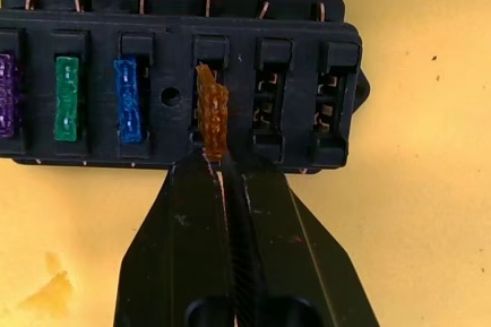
Input: Range to the amber fuse seen at [213, 111]? Answer in millimeters.
Output: 106
Input: Please estimate the real-world length of the amber fuse seen at [213, 111], taking its longest visible dimension. Answer in millimeters.
Output: 22
Input: Camera distance of the black fuse box seen at [164, 137]? Answer in millimeters.
Output: 115
